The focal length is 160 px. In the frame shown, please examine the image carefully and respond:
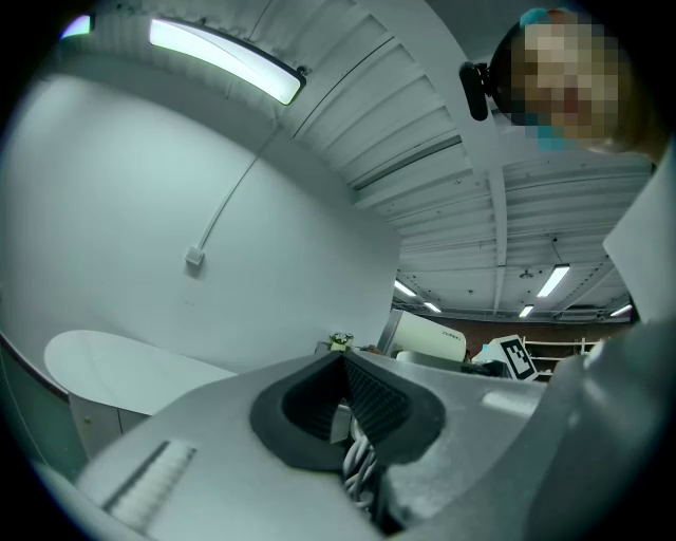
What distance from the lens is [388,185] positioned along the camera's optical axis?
1.085 m

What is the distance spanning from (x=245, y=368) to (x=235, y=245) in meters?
0.695

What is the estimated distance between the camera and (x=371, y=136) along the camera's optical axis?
0.857m

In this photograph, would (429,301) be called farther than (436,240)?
Yes

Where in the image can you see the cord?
(359, 461)

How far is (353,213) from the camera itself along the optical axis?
4.267 ft

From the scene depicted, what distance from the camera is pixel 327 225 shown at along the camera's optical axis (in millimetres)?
1139

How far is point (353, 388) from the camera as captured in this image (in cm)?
8.9

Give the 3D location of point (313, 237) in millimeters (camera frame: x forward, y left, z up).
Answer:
(1063, 182, 230)

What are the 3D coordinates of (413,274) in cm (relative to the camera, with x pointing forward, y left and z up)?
(257.6, -125.3, -5.7)

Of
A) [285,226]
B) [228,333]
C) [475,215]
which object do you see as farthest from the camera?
[475,215]

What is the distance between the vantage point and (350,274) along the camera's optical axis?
125.2cm

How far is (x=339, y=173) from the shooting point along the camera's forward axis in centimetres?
122.1

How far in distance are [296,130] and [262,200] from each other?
619mm

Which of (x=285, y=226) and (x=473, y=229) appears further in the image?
(x=473, y=229)

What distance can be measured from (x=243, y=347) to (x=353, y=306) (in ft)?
2.699

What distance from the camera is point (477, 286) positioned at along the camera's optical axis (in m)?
2.178

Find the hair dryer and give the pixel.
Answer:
[429,338]

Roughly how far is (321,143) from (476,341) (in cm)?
478.7
